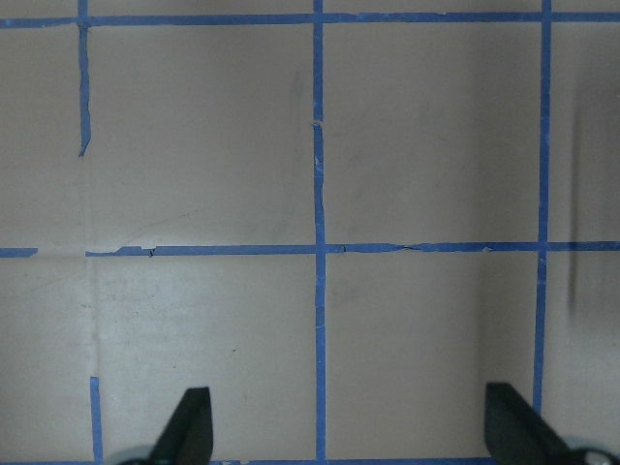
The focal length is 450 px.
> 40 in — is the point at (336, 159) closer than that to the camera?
Yes.
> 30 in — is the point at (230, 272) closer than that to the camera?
Yes.
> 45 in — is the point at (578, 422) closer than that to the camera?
Yes.
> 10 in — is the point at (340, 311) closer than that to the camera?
No.
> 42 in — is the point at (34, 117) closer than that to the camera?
Yes.
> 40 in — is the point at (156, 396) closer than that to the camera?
Yes.
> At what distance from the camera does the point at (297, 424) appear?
19.4 in.
